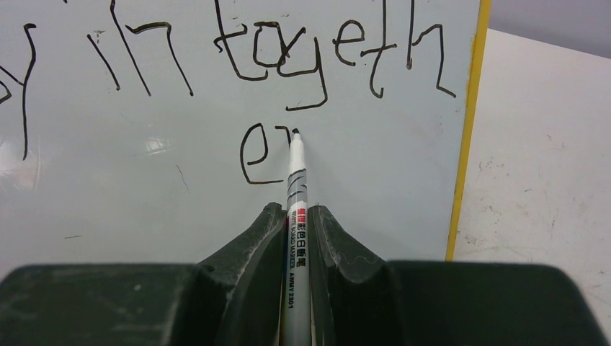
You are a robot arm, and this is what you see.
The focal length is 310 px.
* **closer to camera (the spot at [511, 205] vs the spot at [68, 111]):** spot at [68, 111]
* **closer to camera (the spot at [64, 254] vs the spot at [390, 313]):** spot at [390, 313]
* **the spot at [390, 313]–the spot at [223, 44] distance (centimeters):** 16.9
* **spatial distance the spot at [64, 254] to the spot at [511, 205] (centimeters):** 40.4
* **the spot at [68, 111] to the spot at [74, 32] dist (centimeters):** 4.5
* **the spot at [223, 44] distance from lens (centimeters):** 16.8
* **the spot at [74, 32] depth estimate (centimeters):** 16.2
